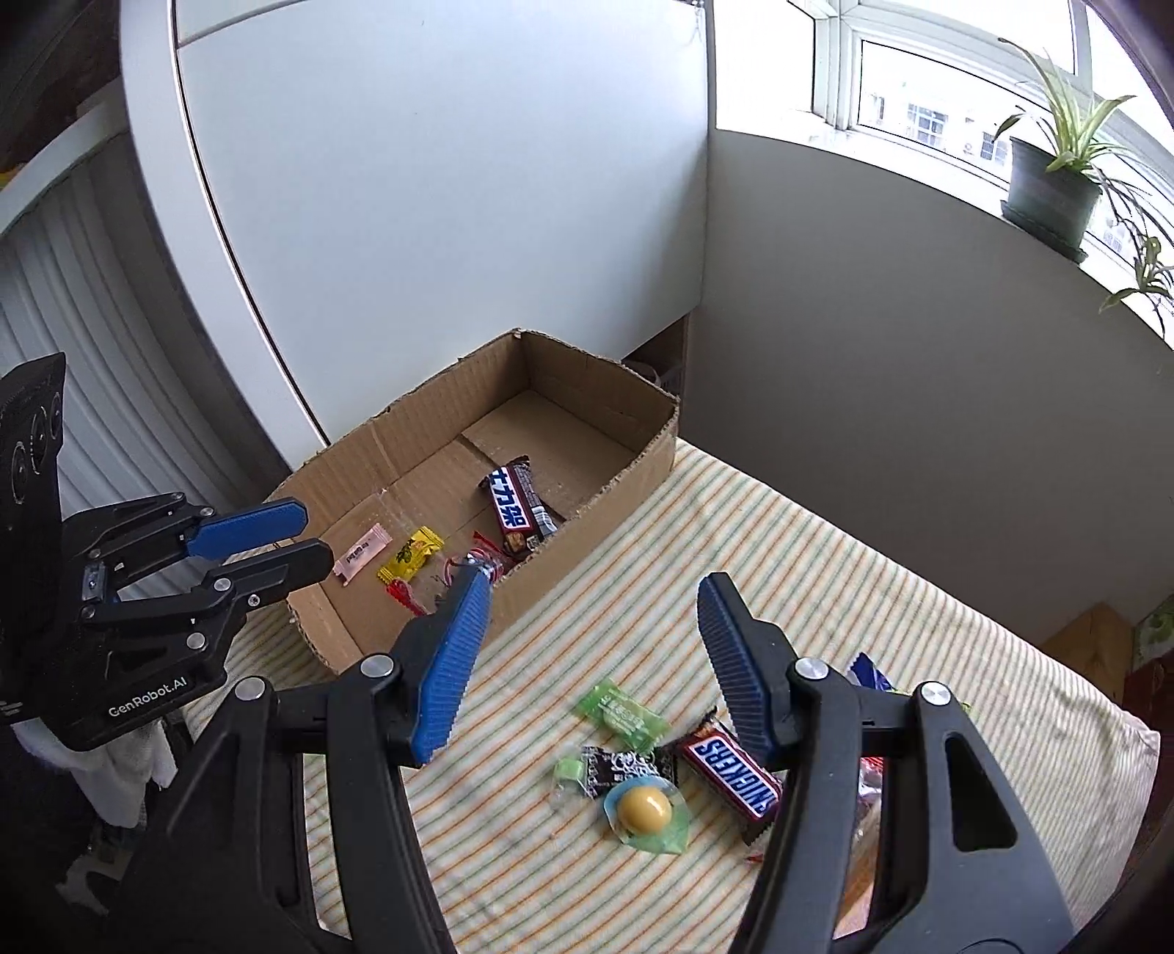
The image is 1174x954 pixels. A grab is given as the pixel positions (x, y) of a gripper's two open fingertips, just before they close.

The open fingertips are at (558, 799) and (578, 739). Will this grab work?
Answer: Yes

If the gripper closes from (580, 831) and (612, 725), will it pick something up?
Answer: No

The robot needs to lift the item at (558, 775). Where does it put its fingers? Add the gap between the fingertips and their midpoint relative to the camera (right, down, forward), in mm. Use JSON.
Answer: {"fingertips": [[550, 821], [591, 718]], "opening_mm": 62, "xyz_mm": [-10, 158, 193]}

